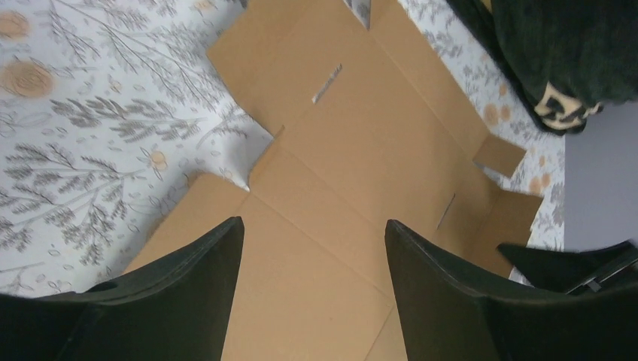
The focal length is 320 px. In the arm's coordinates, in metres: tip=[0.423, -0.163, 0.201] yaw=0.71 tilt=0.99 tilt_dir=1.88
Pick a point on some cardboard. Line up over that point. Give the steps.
Cardboard: pixel (346, 86)
Going straight down, the gripper lands at: (217, 204)
Error right in the image ≈ 0.146 m
Error up in the image ≈ 0.136 m
Image right, in the arm's axes = (cos(yaw), sin(yaw)) = (cos(0.71), sin(0.71)) = (0.758, 0.652)
Image up, in the arm's axes = (-sin(yaw), cos(yaw)) = (-0.652, 0.758)
Move = error right · image right + error up · image up = 0.146 · (0.758, 0.652) + 0.136 · (-0.652, 0.758) = (0.022, 0.198) m
Goal = tip + move = (0.423, -0.163) + (0.022, 0.198) = (0.445, 0.035) m
Length of the move = √(0.022² + 0.198²) = 0.199 m
Lined up before moving (within 0.02 m)? 0.199 ≥ 0.02, so no
